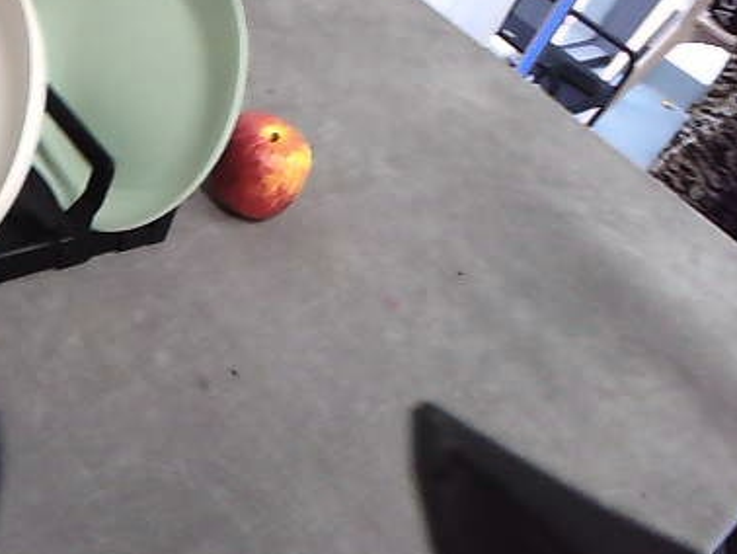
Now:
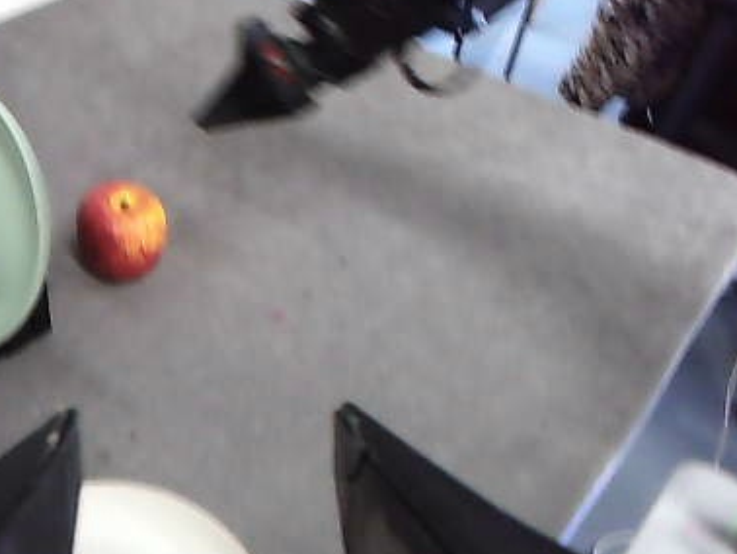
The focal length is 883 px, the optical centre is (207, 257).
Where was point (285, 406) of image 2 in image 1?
[391, 395]
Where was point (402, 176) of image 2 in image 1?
[525, 213]
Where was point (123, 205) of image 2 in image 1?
[274, 139]
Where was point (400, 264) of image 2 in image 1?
[517, 295]
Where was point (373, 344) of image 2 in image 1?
[483, 363]
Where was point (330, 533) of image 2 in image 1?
[424, 536]
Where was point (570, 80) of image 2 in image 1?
hidden
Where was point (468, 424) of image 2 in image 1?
[571, 472]
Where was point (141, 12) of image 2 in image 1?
out of view
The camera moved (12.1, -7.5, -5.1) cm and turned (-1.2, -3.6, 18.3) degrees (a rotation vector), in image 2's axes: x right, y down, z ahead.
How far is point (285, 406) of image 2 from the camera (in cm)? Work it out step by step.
Same point in image 1: (391, 395)
Lens distortion: small
Corrected for the turn = (391, 395) rotated by (1.2, 3.6, -18.3) degrees = (480, 304)
Disparity in x = 480 - 285 = 195 px
Pixels from centre = 480 - 207 = 273 px
Depth = (focal length * move right - pixels from centre * move ahead) / disparity = (883 * 12.1 - 273 * (-5.1)) / 195 = (10684.3 - (-1392.3)) / 195 = 12076.6 / 195 = 61.9 cm
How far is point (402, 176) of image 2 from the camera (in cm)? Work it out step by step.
Same point in image 1: (525, 213)
Lens distortion: small
Corrected for the turn = (525, 213) rotated by (1.2, 3.6, -18.3) degrees = (555, 84)
Disparity in x = 555 - 402 = 153 px
Pixels from centre = 555 - 207 = 348 px
Depth = (focal length * move right - pixels from centre * move ahead) / disparity = (883 * 12.1 - 348 * (-5.1)) / 153 = (10684.3 - (-1774.8)) / 153 = 12459.1 / 153 = 81.4 cm
